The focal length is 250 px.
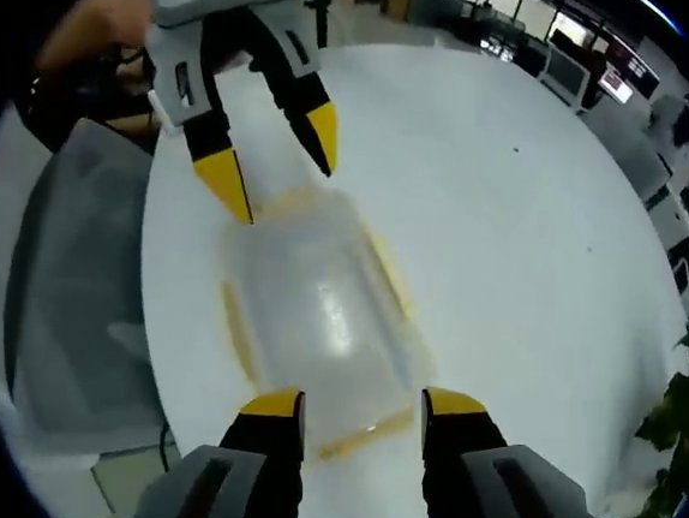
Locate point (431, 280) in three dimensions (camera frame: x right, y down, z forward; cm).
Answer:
(8.6, 2.1, 24.0)

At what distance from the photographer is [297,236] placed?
0.257 m

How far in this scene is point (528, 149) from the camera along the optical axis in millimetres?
352

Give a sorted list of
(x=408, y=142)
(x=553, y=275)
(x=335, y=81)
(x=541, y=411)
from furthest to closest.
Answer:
1. (x=335, y=81)
2. (x=408, y=142)
3. (x=553, y=275)
4. (x=541, y=411)

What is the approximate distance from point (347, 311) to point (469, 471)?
0.186 m

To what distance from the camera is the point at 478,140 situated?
1.124 ft

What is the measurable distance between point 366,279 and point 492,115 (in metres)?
0.438

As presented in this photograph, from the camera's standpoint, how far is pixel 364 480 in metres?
0.161

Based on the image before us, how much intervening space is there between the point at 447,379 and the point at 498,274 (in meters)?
0.129

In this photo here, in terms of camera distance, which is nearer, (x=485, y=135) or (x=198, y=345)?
(x=198, y=345)

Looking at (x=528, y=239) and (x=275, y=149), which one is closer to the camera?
(x=528, y=239)

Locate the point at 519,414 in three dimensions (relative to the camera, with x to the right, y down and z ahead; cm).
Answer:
(17.8, 15.9, 18.0)

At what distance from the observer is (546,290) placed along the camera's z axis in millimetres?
237

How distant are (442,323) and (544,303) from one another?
0.145m

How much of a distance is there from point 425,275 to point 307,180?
0.170 m

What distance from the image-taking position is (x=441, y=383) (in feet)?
0.651

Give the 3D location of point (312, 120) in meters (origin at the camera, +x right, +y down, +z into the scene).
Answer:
(-0.020, -0.082, 0.134)

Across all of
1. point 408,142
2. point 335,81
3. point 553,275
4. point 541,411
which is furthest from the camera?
point 335,81

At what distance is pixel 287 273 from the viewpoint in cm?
24.0

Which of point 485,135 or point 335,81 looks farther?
point 335,81

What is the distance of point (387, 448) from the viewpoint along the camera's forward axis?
6.85 inches

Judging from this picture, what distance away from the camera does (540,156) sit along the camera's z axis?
1.141ft

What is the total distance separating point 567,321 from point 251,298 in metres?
0.368
